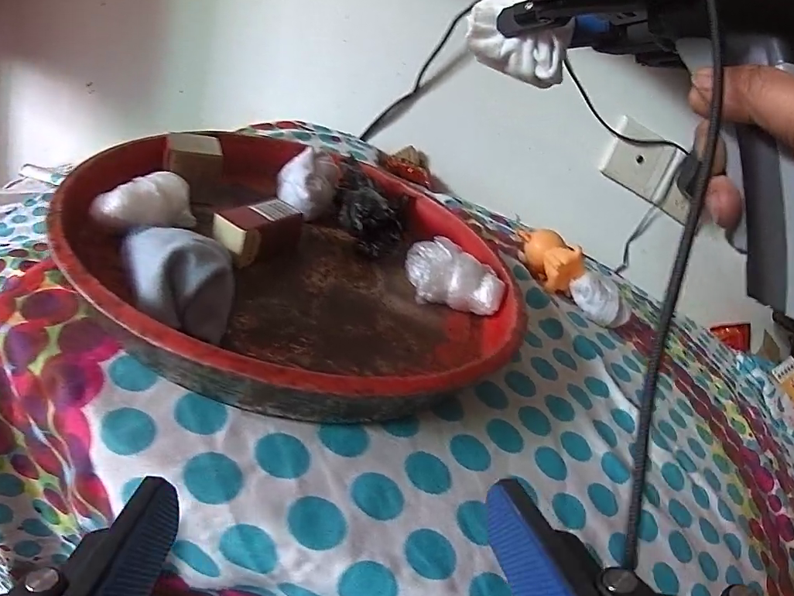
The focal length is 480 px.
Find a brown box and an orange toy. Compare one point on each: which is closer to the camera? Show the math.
Brown box: pixel (262, 229), depth ≈ 30.5 cm
Orange toy: pixel (551, 261), depth ≈ 43.4 cm
Compare the depths: 30.5 < 43.4
Closer to the camera: brown box
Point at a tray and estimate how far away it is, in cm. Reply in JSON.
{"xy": [331, 337], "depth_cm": 28.4}
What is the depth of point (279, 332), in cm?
27.4
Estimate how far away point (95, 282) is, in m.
0.199
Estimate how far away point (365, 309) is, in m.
0.317
